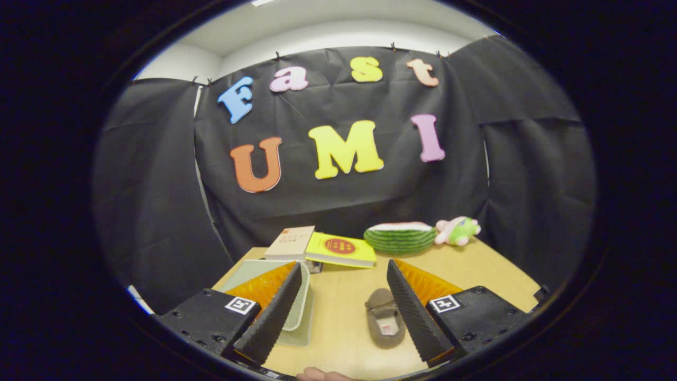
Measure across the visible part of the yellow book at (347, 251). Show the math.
Real size ≈ 25.8 cm
Edges: (307, 245), (375, 256)
Apparent size = sqrt((375 - 307)^2 + (256 - 245)^2) = 69 px
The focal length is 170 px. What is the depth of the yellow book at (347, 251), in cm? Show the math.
Distance from the camera = focal length * real size / apparent size = 170 * 25.8 / 69 = 63.6 cm
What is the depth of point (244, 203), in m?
0.899
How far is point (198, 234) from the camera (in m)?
0.717
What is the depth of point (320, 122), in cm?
86.2
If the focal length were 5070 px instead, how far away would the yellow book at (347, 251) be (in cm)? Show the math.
Distance from the camera = focal length * real size / apparent size = 5070 * 25.8 / 69 = 1895.7 cm
